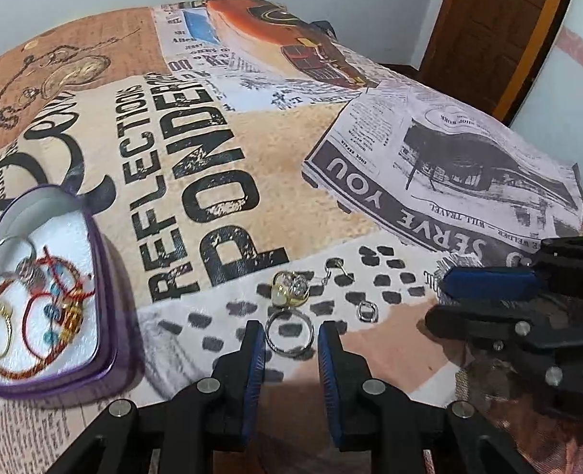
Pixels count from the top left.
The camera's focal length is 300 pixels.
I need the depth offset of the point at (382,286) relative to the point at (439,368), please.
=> Approx. 2.9 cm
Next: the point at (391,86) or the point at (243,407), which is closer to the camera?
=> The point at (243,407)
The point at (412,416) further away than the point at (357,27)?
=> No
